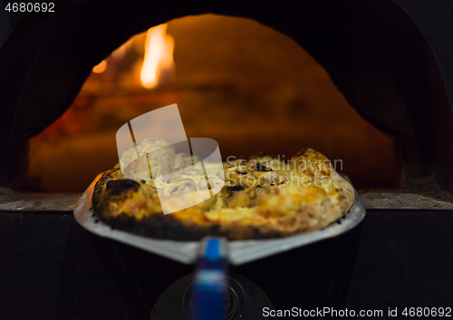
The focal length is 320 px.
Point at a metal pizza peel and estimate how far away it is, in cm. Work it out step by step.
Pixel: (193, 247)
Opposite edges: (79, 223), (351, 228)
Size in the image = √((351 − 79)² + (228 − 223)²) = 272 px
Real size ≈ 28.4 cm
Distance from the camera = focal length × real size ÷ size in the image = 320 × 28.4 ÷ 272 = 33.4 cm
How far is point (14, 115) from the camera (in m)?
0.58
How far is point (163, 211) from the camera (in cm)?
36.6
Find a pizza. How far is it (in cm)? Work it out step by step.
Pixel: (228, 200)
Opposite edges: (94, 193), (353, 197)
Size in the image = √((353 − 94)² + (197 − 193)²) = 259 px
Real size ≈ 32.2 cm
Distance from the camera = focal length × real size ÷ size in the image = 320 × 32.2 ÷ 259 = 39.8 cm
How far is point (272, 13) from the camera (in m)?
0.58
